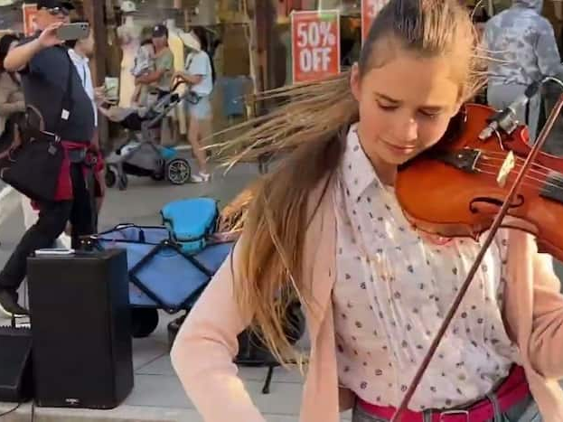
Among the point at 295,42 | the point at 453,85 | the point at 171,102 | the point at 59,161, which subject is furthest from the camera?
the point at 171,102

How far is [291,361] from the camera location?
6.60ft

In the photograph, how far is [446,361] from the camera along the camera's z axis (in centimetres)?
171

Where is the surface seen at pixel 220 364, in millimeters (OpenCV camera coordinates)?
(-93, 234, 1622)

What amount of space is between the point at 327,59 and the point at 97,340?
3.93 m

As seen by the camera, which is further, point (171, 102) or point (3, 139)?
point (171, 102)

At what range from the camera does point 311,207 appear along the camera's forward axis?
1.75m

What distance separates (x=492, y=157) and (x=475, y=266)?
0.80ft

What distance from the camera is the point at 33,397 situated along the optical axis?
439cm

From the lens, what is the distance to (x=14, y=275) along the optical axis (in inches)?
213

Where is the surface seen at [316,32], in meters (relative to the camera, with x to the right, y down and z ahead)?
(0.27, -1.34, 8.03)

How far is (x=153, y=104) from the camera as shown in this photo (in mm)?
10369

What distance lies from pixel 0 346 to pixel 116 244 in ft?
2.62

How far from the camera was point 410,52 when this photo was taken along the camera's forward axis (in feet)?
5.19

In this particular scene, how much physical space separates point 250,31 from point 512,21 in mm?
5003

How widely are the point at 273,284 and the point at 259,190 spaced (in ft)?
0.55

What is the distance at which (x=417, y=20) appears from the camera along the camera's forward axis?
1626mm

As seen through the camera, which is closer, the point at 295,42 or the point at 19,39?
the point at 19,39

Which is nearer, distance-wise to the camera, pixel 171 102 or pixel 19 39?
pixel 19 39

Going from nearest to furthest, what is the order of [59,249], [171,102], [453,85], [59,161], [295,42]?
[453,85] < [59,249] < [59,161] < [295,42] < [171,102]

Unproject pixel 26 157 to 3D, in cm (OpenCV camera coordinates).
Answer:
(-127, -27, 532)

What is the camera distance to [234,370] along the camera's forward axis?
1646 millimetres

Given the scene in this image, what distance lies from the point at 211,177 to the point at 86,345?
604 centimetres
